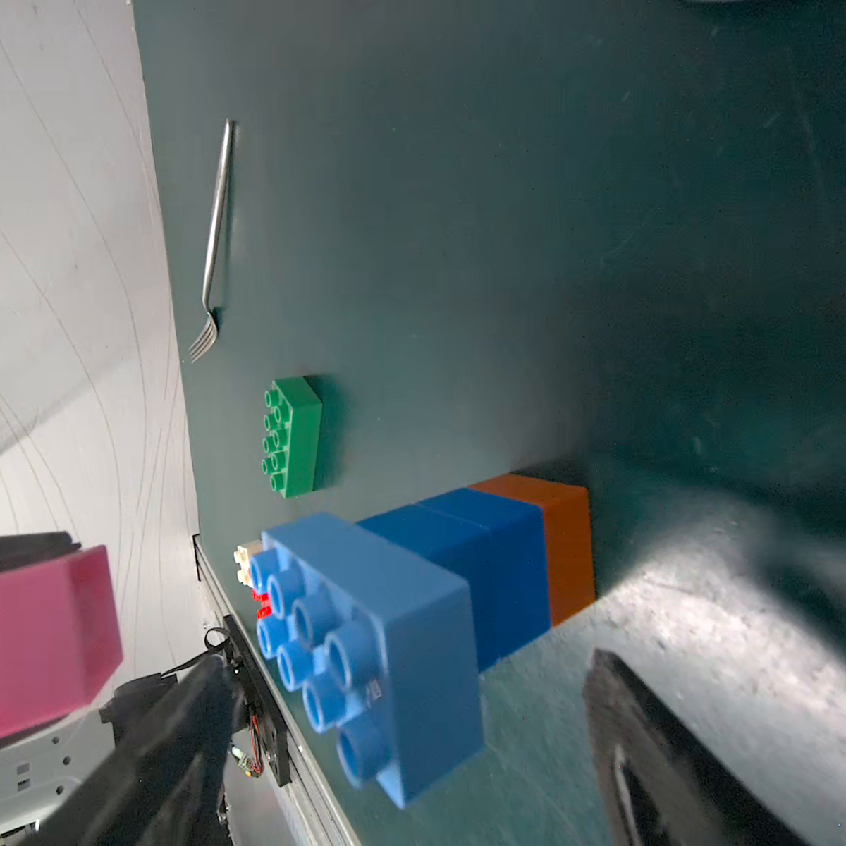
Determine whether the green brick seen at (293, 400) is narrower than 2 cm. Nope
Determine the length of the green brick seen at (293, 400). (in cm) 6.9 cm
Let me know the depth of the light blue brick seen at (368, 629). (in cm) 8.3 cm
Which is nearer to us in this shot, the green brick seen at (293, 400) or the fork seen at (199, 350)? The green brick
